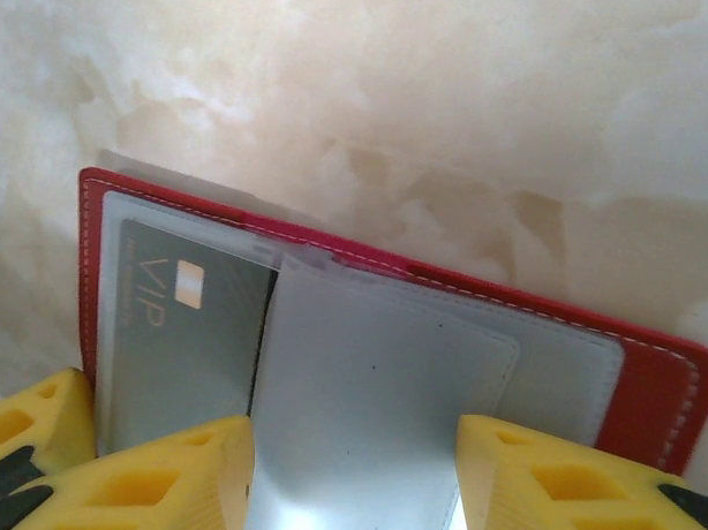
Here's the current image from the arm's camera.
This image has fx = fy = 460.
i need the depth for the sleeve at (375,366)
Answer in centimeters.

10.1 centimeters.

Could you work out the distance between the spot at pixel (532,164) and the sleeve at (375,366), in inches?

2.1 inches.

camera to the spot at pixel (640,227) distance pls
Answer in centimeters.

8.0 centimeters.

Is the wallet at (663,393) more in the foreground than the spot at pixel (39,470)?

Yep.

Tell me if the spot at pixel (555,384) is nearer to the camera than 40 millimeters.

Nope.

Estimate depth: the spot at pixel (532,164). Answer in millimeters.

86 millimeters.

